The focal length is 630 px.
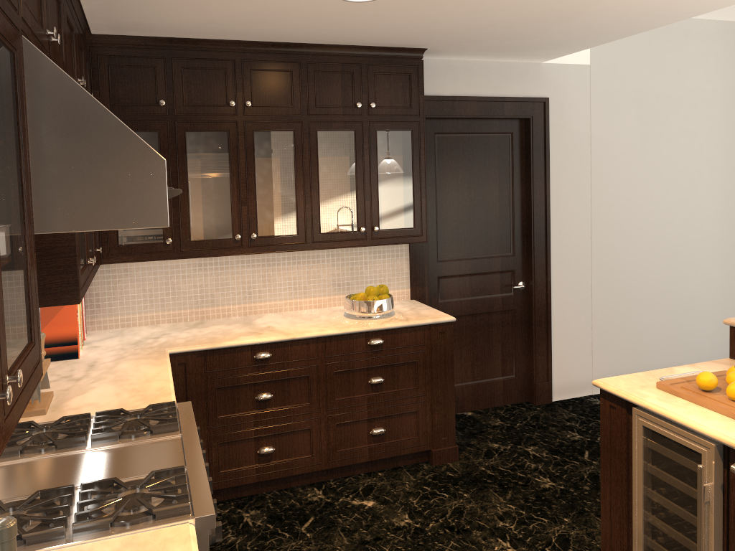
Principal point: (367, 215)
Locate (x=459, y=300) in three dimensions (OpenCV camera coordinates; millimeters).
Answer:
(683, 627, 4690)

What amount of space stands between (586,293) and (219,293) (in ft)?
9.23

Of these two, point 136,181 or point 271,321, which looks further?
point 271,321

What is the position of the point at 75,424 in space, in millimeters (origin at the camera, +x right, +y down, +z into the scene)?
(-1051, 751, 2278)

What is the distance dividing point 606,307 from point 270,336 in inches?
113

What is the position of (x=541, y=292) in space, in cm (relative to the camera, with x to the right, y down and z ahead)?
(132, 58, 481)

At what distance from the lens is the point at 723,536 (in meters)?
2.14

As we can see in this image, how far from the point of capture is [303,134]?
151 inches

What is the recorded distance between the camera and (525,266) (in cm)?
486

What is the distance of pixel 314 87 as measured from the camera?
3.85 metres

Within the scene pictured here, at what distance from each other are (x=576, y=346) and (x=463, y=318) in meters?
0.99

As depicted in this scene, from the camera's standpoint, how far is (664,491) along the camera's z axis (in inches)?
91.4

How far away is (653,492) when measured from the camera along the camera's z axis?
2373mm

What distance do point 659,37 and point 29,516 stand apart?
5206 millimetres

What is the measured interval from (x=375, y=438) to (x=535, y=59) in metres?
2.84

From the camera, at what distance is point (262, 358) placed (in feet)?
11.4

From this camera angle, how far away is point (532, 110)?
4.71 metres

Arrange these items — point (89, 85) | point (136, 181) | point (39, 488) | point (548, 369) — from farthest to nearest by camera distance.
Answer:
point (548, 369)
point (89, 85)
point (39, 488)
point (136, 181)

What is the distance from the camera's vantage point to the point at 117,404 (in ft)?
8.22

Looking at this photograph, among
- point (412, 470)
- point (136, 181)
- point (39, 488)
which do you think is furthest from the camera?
point (412, 470)

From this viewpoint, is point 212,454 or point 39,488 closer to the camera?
point 39,488

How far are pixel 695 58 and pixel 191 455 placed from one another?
5.00 metres
